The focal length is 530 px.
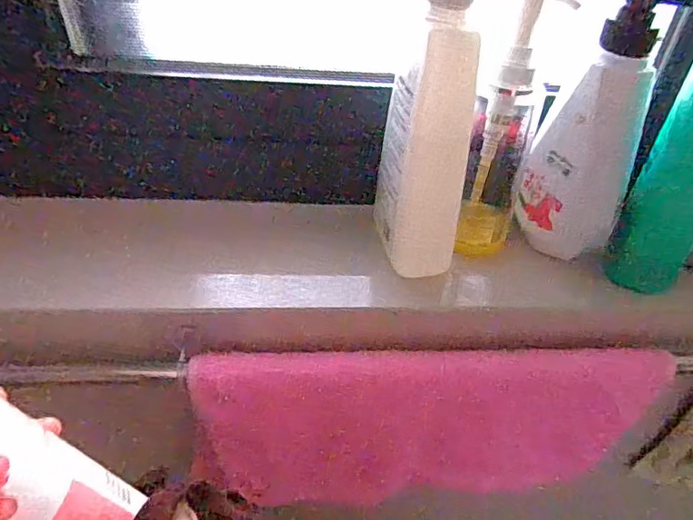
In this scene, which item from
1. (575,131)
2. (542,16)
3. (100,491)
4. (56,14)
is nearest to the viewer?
(100,491)

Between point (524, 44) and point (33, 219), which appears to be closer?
point (524, 44)

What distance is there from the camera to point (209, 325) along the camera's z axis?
384 mm

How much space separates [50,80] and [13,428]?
0.30 m

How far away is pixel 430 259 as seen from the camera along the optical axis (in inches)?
15.46

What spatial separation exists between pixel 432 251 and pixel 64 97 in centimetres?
30.7

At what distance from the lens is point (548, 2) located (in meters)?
0.31

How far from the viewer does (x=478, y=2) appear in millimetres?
339

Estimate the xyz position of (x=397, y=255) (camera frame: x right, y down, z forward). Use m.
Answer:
(0.040, -0.004, 0.390)

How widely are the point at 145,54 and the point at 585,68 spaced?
0.33m

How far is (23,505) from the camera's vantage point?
0.22 meters

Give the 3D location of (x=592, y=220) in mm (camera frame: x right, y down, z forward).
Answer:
(200, -32, 405)

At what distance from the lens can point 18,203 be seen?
0.45 m

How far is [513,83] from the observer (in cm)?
34.3

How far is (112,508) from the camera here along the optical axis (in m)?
0.25

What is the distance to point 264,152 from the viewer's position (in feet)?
1.47

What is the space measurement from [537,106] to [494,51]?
48 mm

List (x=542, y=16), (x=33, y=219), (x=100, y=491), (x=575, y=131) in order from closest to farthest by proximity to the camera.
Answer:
(x=100, y=491), (x=542, y=16), (x=575, y=131), (x=33, y=219)

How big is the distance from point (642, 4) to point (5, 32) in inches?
17.26

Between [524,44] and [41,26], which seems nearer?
[524,44]

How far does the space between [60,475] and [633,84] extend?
388mm

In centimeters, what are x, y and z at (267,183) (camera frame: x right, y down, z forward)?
(-6.4, -6.5, 45.3)

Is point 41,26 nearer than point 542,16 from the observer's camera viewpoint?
No
